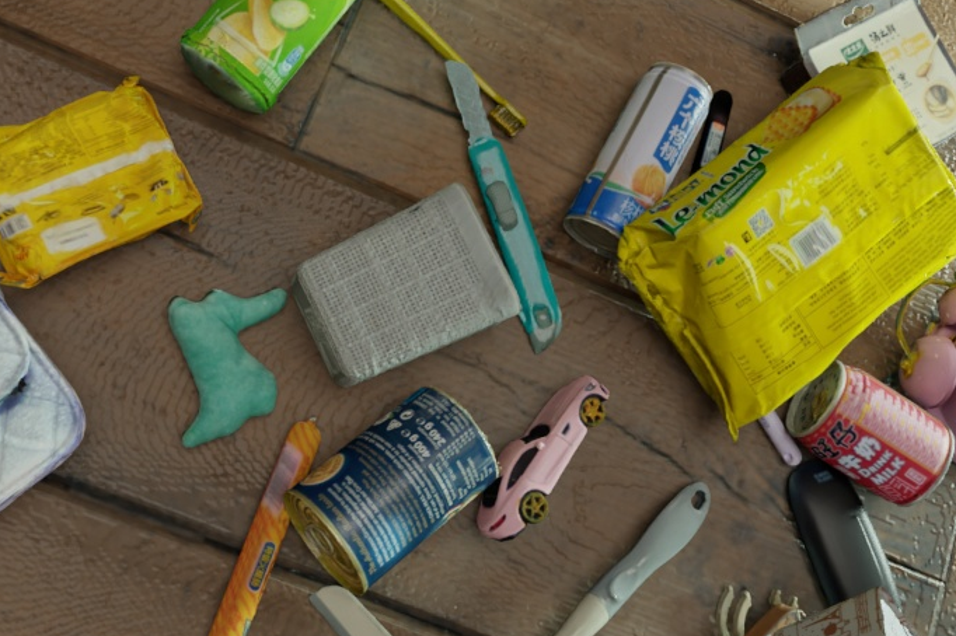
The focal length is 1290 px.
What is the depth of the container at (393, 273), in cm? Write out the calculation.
Opposite edges: (310, 333), (493, 242)
Actual size parallel to the image plane ≈ 12.8 cm
Apparent size = √((493 − 310)² + (333 − 242)²) = 204 px
Depth = focal length × actual size ÷ apparent size = 1290 × 12.8 ÷ 204 = 80.9 cm
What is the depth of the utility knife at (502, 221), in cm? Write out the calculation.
Opposite edges: (455, 60), (550, 344)
Actual size parallel to the image plane ≈ 20.2 cm
Apparent size = √((550 − 455)² + (344 − 60)²) = 299 px
Depth = focal length × actual size ÷ apparent size = 1290 × 20.2 ÷ 299 = 87.2 cm
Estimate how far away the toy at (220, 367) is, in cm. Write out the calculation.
Opposite edges: (218, 289), (216, 438)
Actual size parallel to the image plane ≈ 9.3 cm
Apparent size = √((218 − 216)² + (438 − 289)²) = 149 px
Depth = focal length × actual size ÷ apparent size = 1290 × 9.3 ÷ 149 = 80.5 cm
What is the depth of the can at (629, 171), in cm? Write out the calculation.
Opposite edges: (689, 68), (591, 250)
Actual size parallel to the image plane ≈ 14.2 cm
Apparent size = √((689 − 591)² + (250 − 68)²) = 207 px
Depth = focal length × actual size ÷ apparent size = 1290 × 14.2 ÷ 207 = 88.5 cm
